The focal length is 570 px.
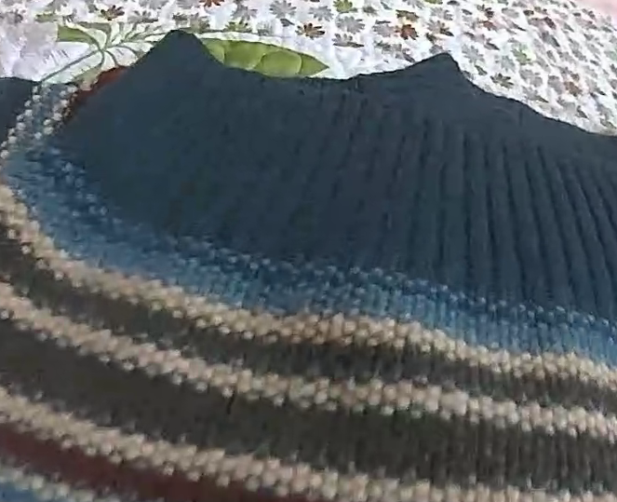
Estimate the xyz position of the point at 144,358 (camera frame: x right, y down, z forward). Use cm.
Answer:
(-4.4, 2.7, 14.6)

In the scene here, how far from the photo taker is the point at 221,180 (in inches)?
7.30

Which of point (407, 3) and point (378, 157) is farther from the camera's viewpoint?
point (407, 3)

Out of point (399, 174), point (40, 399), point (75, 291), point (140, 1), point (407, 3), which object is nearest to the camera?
point (40, 399)

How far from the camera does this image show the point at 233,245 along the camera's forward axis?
17.1 centimetres

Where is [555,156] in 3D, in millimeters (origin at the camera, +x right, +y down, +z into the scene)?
(96, -42, 214)

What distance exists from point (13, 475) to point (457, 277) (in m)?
0.14

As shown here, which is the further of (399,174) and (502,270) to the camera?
(399,174)

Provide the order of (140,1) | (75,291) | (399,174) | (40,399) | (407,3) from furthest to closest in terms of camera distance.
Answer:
(407,3) > (140,1) > (399,174) > (75,291) > (40,399)

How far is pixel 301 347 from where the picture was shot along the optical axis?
5.93 inches

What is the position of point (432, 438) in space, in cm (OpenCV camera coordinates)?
(3.1, 4.6, 13.5)

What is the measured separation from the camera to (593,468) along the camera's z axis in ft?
0.44

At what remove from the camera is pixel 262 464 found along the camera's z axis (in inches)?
5.13

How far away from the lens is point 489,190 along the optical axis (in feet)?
0.64

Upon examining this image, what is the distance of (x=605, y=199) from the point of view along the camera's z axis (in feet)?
0.66

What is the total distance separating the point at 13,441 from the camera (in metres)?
0.12

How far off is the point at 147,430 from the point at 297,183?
0.301 ft

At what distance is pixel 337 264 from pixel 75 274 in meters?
0.08

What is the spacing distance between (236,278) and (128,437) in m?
0.05

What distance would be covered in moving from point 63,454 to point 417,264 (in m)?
0.11

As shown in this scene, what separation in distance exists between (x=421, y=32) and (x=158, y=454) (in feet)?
0.82

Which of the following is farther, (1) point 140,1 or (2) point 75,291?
(1) point 140,1

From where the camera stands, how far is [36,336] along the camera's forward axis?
144 mm
